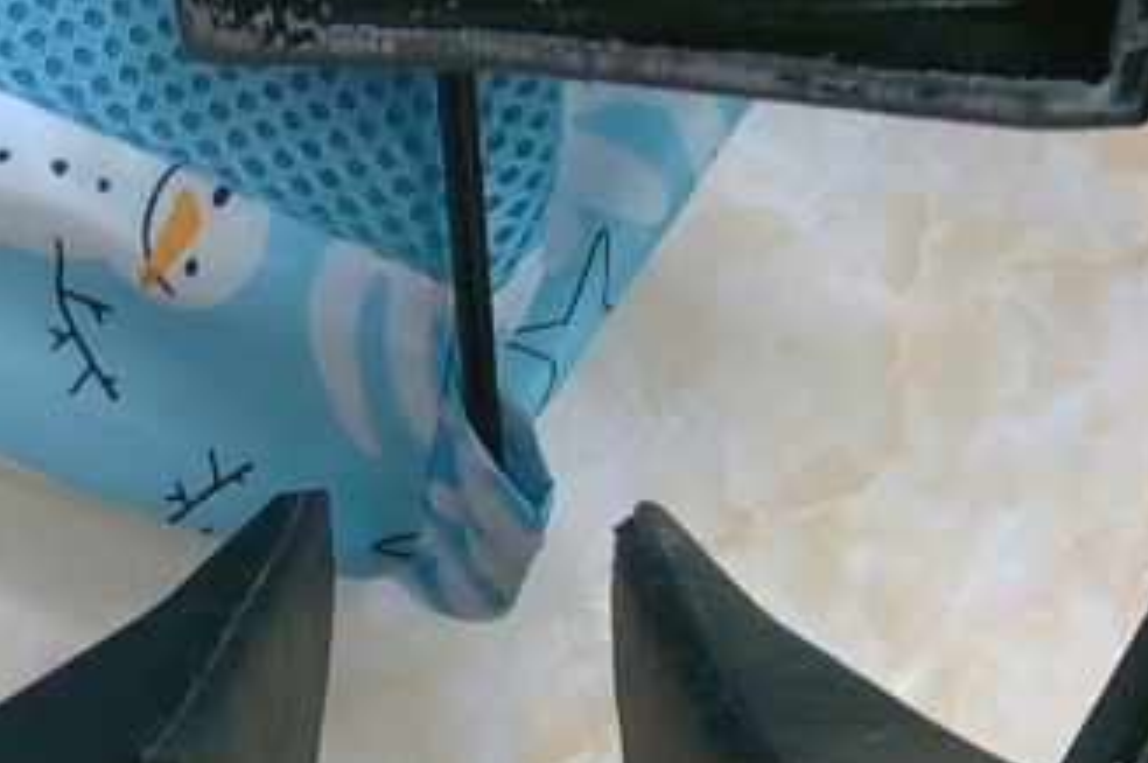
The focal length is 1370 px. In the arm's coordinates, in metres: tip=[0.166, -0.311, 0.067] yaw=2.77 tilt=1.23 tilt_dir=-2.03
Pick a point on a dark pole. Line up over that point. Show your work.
Dark pole: at (474, 253)
Going straight down, the gripper lands at: (441, 562)
Error right in the picture ≈ -0.003 m
Error up in the picture ≈ 0.025 m
Picture right, in the arm's axes = (cos(yaw), sin(yaw)) = (cos(2.77), sin(2.77)) = (-0.932, 0.363)
Picture up, in the arm's axes = (-sin(yaw), cos(yaw)) = (-0.363, -0.932)
Move = error right × picture right + error up × picture up = -0.003 × (-0.932, 0.363) + 0.025 × (-0.363, -0.932) = (-0.006, -0.024) m
New position = tip + move = (0.166, -0.311) + (-0.006, -0.024) = (0.160, -0.335) m
Length of the move = √((-0.006)² + (-0.024)²) = 0.025 m
Lined up already (within 0.02 m)? 0.025 ≥ 0.02, so no
